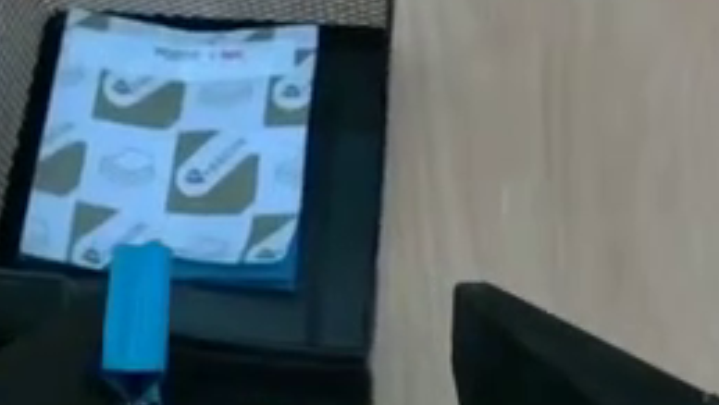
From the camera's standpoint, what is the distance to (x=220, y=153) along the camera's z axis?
9.61 inches

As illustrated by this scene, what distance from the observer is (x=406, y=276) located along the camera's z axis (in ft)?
0.807

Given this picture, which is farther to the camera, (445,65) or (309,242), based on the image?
(445,65)

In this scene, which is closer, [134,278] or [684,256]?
[134,278]

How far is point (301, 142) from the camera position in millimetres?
242

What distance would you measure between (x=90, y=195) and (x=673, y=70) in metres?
0.166

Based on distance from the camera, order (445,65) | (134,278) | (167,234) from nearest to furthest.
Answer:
(134,278) → (167,234) → (445,65)

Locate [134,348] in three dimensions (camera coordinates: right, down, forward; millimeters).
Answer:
(-22, 14, 87)

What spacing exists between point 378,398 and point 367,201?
52mm

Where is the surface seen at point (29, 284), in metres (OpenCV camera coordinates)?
(-0.055, 0.014, 0.144)

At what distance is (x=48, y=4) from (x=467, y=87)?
125 millimetres

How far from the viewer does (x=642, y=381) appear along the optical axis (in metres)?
0.084

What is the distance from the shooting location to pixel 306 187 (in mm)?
246

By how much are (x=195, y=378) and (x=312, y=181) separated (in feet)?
0.202

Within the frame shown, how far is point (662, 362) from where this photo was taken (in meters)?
0.241

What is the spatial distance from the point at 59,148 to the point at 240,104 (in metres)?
0.052

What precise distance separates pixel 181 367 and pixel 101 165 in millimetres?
60

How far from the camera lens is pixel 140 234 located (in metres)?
0.236

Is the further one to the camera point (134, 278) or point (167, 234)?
point (167, 234)

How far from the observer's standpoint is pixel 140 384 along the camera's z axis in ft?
0.296

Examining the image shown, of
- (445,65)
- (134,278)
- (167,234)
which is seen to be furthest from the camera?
(445,65)

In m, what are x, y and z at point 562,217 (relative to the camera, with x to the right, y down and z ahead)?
(0.052, 0.004, 0.253)

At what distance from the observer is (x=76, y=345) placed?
0.085 meters
